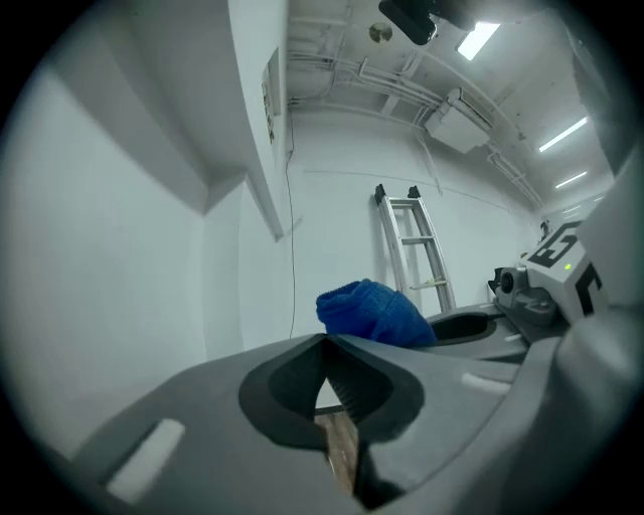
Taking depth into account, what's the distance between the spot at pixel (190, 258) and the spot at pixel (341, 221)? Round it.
Approximately 1.07 meters
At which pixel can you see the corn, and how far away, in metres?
I can't see the corn here.
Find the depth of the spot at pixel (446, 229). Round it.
Approximately 1.38 meters
